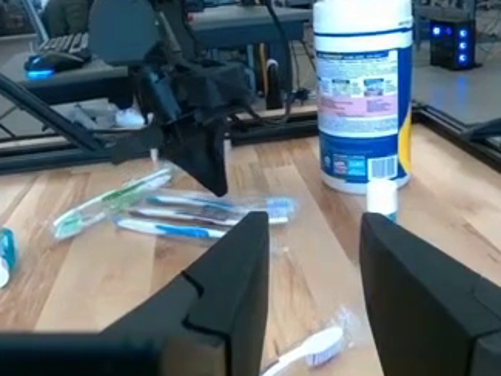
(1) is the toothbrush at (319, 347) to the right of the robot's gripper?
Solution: yes
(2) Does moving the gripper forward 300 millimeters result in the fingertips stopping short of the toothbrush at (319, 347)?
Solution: no
